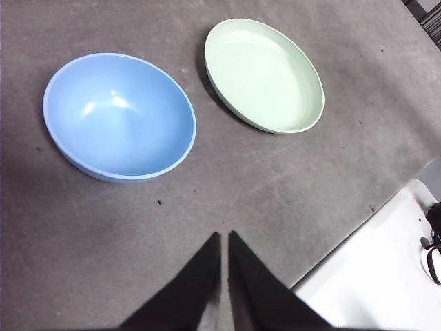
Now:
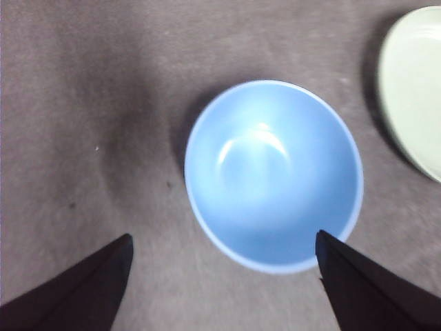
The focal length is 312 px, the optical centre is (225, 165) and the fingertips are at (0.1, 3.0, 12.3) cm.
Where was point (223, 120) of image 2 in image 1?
[78, 84]
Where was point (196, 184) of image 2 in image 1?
[59, 128]
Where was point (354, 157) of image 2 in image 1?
[188, 108]
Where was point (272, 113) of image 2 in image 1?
[121, 82]
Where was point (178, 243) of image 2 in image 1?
[53, 195]
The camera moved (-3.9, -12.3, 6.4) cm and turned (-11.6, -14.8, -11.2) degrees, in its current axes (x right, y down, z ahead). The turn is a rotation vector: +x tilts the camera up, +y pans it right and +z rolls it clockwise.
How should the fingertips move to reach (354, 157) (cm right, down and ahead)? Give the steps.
Same point in image 1: (188, 108)
Lens distortion: small
Corrected for the turn = (188, 108) rotated by (11.6, 14.8, 11.2) degrees = (288, 40)
Shift in y = 40 - 157 = -117 px
Pixels from centre = 40 - 165 = -125 px
Depth = (focal length × move down - pixels from centre × move ahead) / shift = (312 × (-12.3) - (-125) × 6.4) / (-117) = (-3837.6 - (-800)) / (-117) = -3037.6 / (-117) = 26.0 cm
Right of the camera = (x - centre x) × depth / focal length = (354 - 225) × 26.0 / 312 = 10.8 cm
Down from the camera = (y - centre y) × depth / focal length = (157 - 165) × 26.0 / 312 = -0.7 cm
Offset = (right, down, depth) - fingertips = (10.8, -0.7, 26.0) - (0.1, 3.0, 12.3) = (10.7, -3.7, 13.7) cm
If I closed now, would that point be between the fingertips? no
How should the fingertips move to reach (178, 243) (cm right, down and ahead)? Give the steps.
Same point in image 1: (53, 195)
Lens distortion: small
Corrected for the turn = (53, 195) rotated by (11.6, 14.8, 11.2) degrees = (149, 108)
Shift in y = 108 - 243 = -135 px
Pixels from centre = 108 - 165 = -57 px
Depth = (focal length × move down - pixels from centre × move ahead) / shift = (312 × (-12.3) - (-57) × 6.4) / (-135) = (-3837.6 - (-364.8)) / (-135) = -3472.8 / (-135) = 25.7 cm
Right of the camera = (x - centre x) × depth / focal length = (178 - 225) × 25.7 / 312 = -3.9 cm
Down from the camera = (y - centre y) × depth / focal length = (243 - 165) × 25.7 / 312 = 6.4 cm
Offset = (right, down, depth) - fingertips = (-3.9, 6.4, 25.7) - (0.1, 3.0, 12.3) = (-4.0, 3.4, 13.4) cm
If I closed now, would that point be between the fingertips? no
